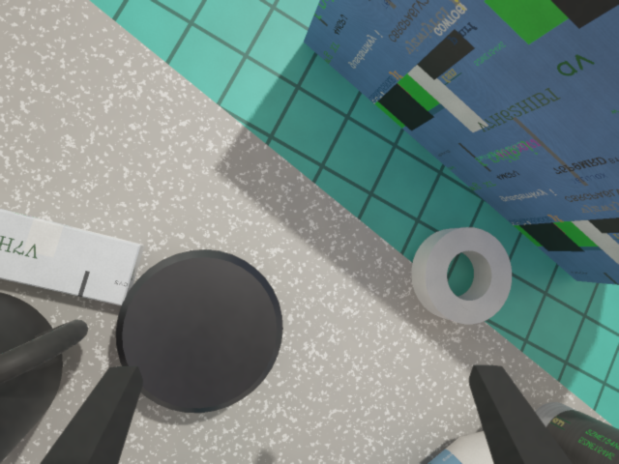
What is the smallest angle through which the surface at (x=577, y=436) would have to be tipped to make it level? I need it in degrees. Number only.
90

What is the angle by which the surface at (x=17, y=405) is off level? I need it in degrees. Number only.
88

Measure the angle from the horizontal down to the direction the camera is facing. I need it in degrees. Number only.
78

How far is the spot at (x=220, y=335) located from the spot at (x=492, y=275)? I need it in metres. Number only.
0.175

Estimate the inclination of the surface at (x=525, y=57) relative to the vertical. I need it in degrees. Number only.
0

